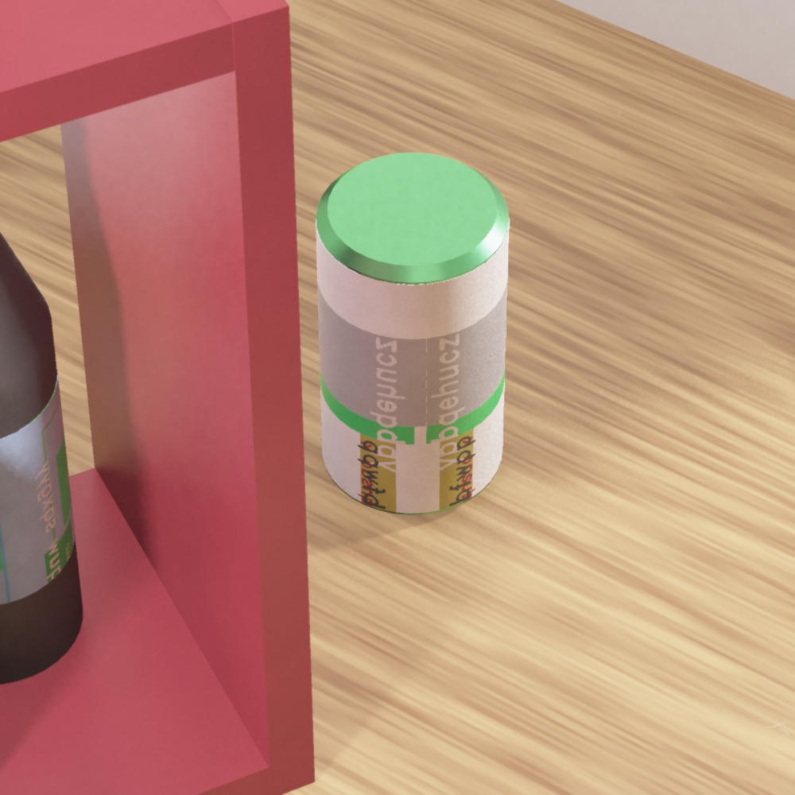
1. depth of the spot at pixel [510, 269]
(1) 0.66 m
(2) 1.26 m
(2)
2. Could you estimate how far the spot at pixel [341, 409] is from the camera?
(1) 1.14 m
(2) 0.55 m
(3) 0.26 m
(1)
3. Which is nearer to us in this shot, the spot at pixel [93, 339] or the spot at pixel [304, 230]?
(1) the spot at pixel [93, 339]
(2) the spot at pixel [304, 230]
(1)
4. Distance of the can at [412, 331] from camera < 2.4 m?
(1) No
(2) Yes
(2)
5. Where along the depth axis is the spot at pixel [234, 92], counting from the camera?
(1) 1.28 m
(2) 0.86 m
(2)
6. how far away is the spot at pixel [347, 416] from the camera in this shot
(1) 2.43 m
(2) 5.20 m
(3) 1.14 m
(3)
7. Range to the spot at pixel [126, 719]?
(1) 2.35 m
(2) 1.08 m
(2)
